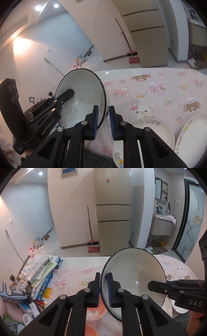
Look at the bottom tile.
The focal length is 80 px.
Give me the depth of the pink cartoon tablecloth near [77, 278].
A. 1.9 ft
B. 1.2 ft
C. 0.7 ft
B
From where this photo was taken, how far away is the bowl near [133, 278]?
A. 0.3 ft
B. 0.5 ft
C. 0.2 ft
B
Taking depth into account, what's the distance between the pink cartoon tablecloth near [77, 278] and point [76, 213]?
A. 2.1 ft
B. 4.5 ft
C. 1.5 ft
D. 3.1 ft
B
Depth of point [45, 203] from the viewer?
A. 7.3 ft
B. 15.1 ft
A
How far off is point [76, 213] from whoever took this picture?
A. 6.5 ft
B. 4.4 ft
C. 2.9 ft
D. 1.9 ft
B
